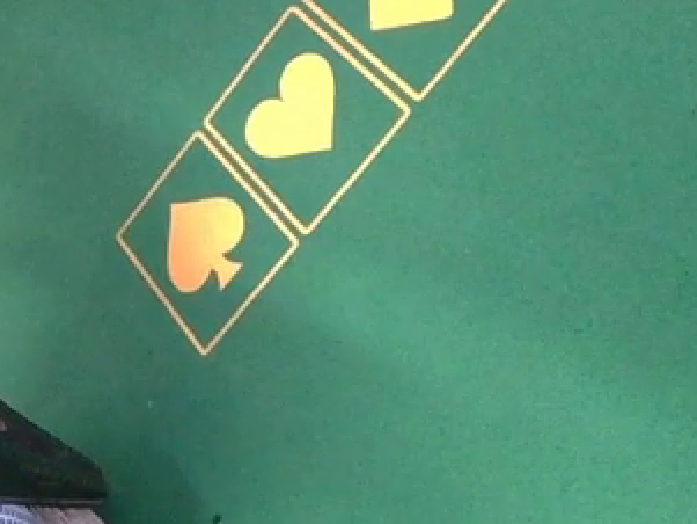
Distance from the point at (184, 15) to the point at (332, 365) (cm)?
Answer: 12.8
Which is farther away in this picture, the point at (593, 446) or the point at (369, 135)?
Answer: point at (369, 135)
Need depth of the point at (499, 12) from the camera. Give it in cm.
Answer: 23.5
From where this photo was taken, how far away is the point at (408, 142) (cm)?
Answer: 23.9
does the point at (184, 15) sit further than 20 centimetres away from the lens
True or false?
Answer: true
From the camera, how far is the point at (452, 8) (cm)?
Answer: 24.2
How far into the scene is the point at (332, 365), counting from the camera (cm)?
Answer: 23.4
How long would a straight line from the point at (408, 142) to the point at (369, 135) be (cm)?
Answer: 1.2
